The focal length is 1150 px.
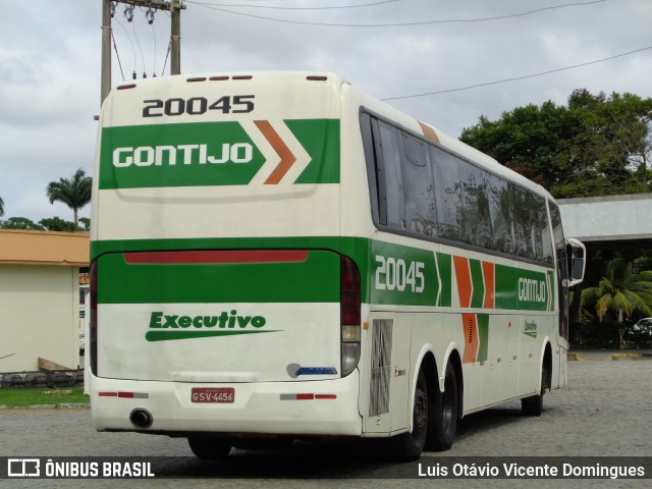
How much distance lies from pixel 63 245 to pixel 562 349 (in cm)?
1505

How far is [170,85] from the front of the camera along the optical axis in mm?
10594

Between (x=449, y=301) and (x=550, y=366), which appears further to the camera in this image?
(x=550, y=366)

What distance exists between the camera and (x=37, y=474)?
35.5 feet

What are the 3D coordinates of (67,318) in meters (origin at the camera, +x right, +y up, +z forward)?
(-6.86, -1.96, 30.48)

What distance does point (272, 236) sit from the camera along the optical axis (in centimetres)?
1001

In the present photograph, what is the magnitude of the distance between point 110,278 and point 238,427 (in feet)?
6.08

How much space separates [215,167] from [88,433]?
6.26 meters

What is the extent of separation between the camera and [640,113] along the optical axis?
62.1 metres

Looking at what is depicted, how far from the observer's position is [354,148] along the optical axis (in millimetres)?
10062

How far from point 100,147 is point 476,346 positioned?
5.58 m

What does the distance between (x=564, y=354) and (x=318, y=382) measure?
11.1m

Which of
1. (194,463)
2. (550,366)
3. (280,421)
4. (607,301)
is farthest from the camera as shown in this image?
(607,301)

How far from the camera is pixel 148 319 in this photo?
10289 mm

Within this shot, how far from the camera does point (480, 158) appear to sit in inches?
583

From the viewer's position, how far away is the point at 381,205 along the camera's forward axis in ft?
34.6

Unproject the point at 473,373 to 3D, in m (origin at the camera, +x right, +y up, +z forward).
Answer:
(1.78, -1.56, 13.88)

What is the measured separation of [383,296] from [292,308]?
3.09ft

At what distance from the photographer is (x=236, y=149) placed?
10211mm

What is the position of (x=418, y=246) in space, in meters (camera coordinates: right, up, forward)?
(0.93, -0.02, 11.52)

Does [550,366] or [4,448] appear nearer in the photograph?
[4,448]

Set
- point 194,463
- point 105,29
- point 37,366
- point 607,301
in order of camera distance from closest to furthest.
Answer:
point 194,463 → point 105,29 → point 37,366 → point 607,301

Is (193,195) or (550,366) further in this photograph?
(550,366)
